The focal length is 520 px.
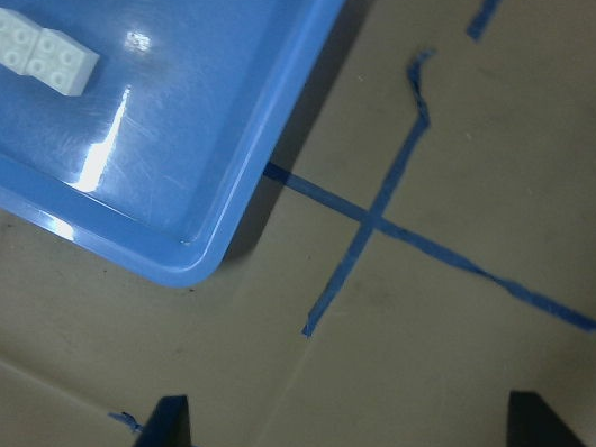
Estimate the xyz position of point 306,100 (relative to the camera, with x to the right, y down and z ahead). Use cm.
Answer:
(0.6, -8.2, 34.8)

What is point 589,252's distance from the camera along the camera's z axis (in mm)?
349

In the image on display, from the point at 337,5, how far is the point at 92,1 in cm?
16.9

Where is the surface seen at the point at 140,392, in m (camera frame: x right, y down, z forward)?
(-0.126, 0.135, 0.420)

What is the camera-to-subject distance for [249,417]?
0.413 m

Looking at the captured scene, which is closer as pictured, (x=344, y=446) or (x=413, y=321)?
(x=413, y=321)

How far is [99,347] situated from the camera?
41.4cm

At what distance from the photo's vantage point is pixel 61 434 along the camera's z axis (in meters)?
0.440

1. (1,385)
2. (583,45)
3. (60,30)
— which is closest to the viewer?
(583,45)

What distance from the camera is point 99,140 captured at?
1.221ft

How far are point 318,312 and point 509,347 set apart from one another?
13.9 centimetres

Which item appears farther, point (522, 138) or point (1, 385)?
point (1, 385)

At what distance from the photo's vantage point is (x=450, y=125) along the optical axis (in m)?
0.340

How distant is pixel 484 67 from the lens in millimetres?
329

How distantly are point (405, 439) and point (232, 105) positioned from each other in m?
0.281

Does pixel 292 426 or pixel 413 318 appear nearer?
pixel 413 318

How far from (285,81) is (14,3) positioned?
20.1 centimetres

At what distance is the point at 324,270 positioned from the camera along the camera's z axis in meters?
0.375

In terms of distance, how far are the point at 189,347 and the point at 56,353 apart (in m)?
0.110

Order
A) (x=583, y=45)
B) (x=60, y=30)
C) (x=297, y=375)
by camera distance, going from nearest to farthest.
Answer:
(x=583, y=45), (x=60, y=30), (x=297, y=375)

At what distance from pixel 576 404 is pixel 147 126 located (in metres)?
0.366

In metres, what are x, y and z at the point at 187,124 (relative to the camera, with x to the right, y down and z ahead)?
(-0.076, -0.069, 0.361)

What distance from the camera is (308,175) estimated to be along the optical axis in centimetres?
36.0
